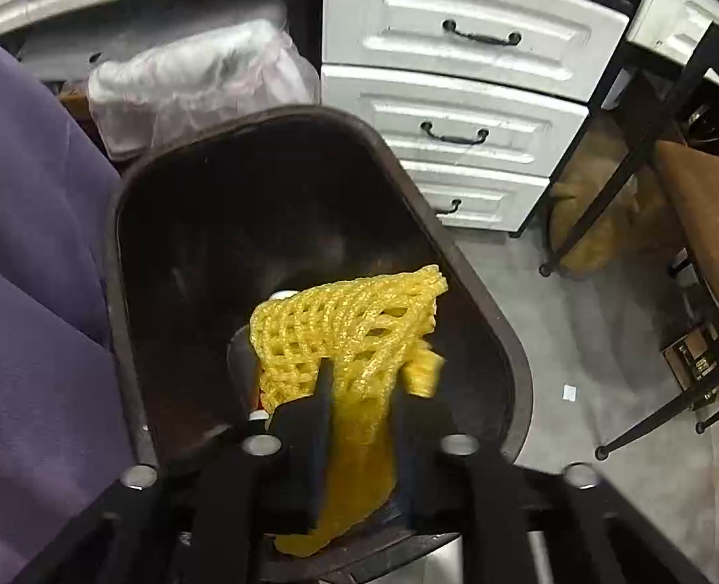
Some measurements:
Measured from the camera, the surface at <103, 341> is eight inches away.
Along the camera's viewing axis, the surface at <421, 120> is twenty-three inches out.
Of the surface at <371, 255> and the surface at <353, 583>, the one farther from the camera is the surface at <371, 255>.
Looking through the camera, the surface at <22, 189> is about six inches away.
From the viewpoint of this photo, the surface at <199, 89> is nineteen inches away.
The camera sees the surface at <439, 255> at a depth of ten inches.
